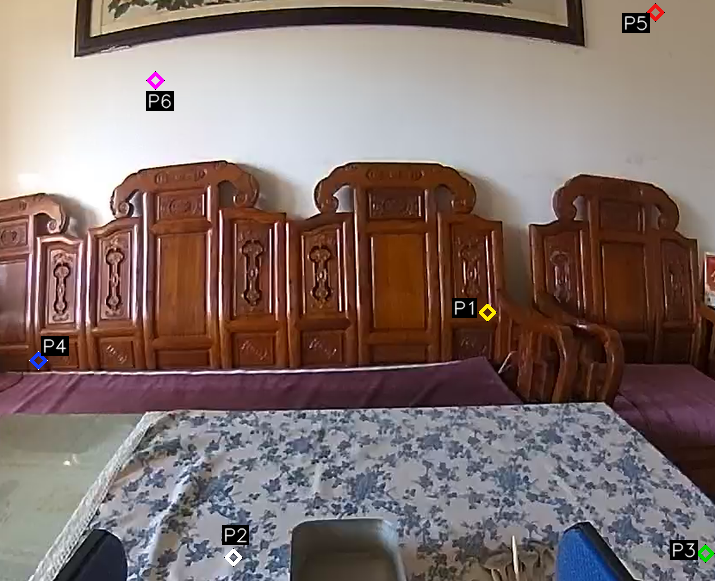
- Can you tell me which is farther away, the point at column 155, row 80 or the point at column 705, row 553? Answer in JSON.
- {"answer": "point at column 155, row 80"}
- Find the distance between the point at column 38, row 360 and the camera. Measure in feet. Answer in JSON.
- {"answer_ft": 5.5}
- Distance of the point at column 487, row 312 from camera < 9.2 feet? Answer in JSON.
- {"answer": true}
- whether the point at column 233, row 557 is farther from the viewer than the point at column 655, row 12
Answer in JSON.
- {"answer": false}
